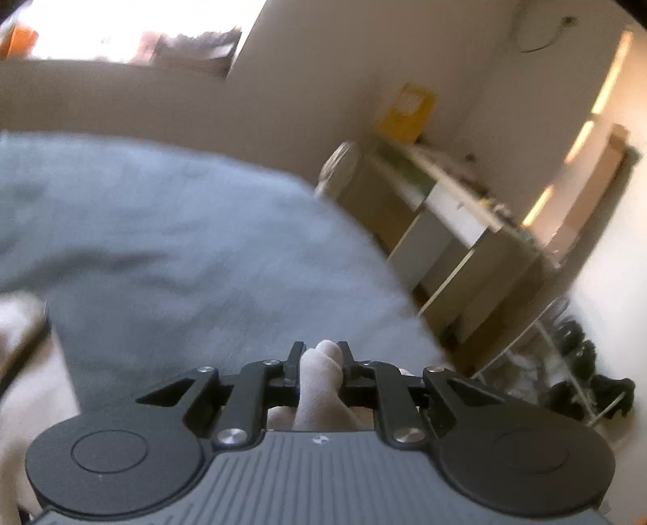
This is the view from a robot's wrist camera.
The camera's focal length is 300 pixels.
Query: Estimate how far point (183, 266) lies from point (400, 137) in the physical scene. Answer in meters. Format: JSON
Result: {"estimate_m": 1.145}
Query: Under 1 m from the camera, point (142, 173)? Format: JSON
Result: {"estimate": true}
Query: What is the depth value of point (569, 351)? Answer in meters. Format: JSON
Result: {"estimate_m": 0.736}
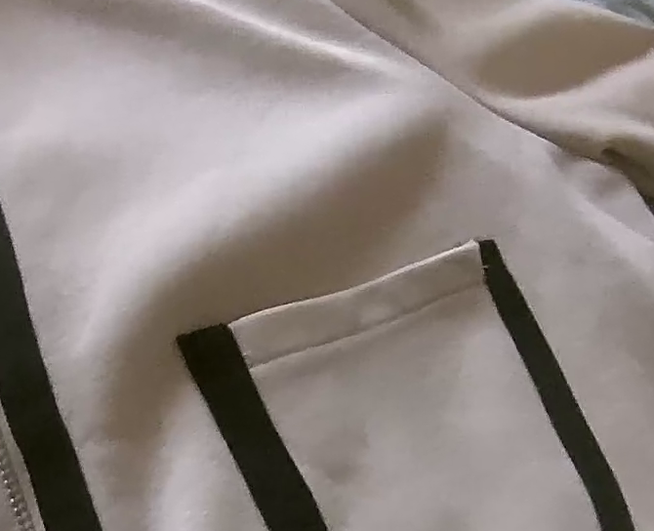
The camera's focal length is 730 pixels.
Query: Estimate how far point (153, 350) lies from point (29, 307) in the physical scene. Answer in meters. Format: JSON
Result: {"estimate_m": 0.035}
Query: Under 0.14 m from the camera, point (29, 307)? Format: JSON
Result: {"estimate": false}
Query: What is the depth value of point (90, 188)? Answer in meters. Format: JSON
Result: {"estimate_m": 0.210}
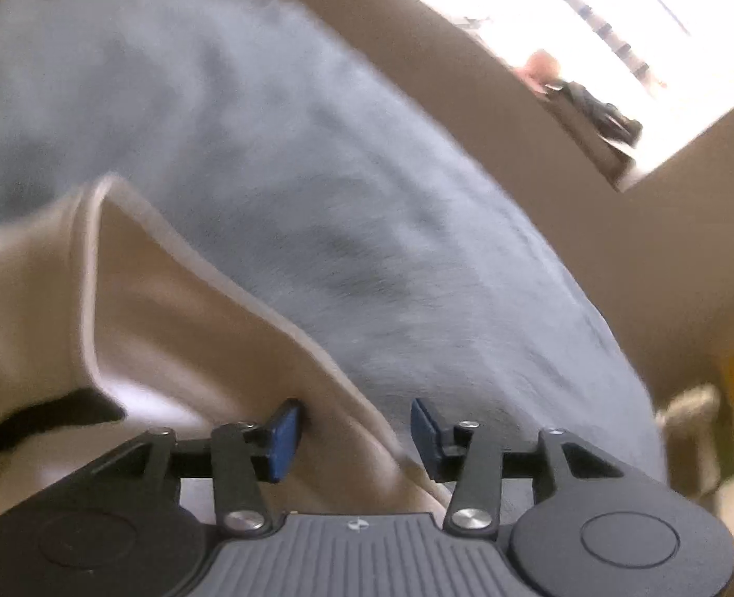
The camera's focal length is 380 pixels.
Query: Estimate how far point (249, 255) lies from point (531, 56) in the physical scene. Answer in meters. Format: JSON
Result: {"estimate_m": 1.519}
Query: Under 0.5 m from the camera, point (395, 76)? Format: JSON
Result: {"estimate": false}
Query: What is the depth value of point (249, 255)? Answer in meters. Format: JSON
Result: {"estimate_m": 0.218}
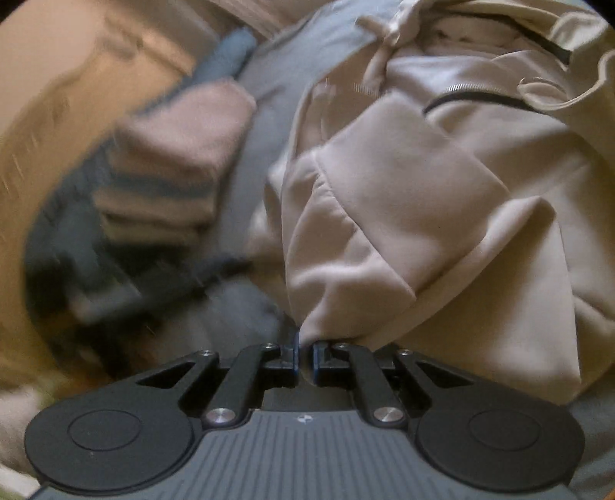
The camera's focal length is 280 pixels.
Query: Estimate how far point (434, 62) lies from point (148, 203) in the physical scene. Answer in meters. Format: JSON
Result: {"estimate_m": 0.495}
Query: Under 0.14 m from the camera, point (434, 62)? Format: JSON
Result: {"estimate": false}
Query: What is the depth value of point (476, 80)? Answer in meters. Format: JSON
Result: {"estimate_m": 0.202}
